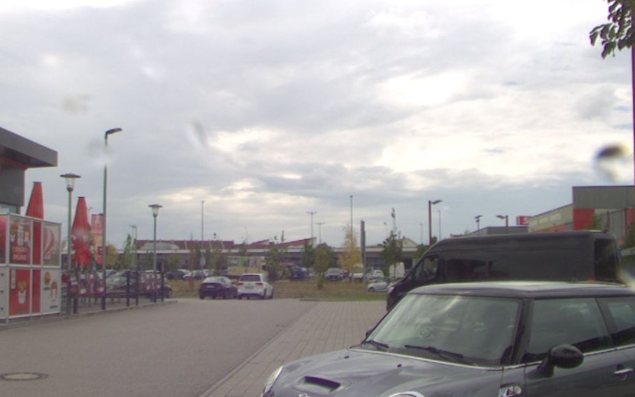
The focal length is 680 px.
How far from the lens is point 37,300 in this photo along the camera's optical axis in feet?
55.6

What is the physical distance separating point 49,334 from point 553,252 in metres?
12.9

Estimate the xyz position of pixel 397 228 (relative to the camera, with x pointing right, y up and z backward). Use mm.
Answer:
(5705, -2157, -51085)

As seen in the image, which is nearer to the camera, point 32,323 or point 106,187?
point 32,323

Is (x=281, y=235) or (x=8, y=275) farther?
(x=281, y=235)

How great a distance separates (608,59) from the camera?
3.99m

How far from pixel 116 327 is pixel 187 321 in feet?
11.1

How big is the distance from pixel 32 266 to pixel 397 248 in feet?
120

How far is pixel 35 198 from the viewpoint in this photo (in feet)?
74.3

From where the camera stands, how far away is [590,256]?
59.6 ft

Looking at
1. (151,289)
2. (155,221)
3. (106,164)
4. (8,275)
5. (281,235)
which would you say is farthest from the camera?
(281,235)

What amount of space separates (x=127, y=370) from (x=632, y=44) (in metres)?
8.06

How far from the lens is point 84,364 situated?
402 inches

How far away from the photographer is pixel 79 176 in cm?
2004

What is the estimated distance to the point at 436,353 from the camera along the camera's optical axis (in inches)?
179

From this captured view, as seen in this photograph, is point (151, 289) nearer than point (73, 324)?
No

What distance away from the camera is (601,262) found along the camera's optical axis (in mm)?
18180

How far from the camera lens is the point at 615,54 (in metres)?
4.05

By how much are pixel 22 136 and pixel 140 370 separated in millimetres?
20045

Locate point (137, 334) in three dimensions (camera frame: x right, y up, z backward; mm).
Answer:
(-4126, -2990, -15091)

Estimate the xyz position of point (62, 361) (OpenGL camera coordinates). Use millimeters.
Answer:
(-4101, -2510, -10466)

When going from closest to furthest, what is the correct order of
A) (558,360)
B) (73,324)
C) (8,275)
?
(558,360) < (8,275) < (73,324)

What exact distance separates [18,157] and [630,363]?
2771 centimetres
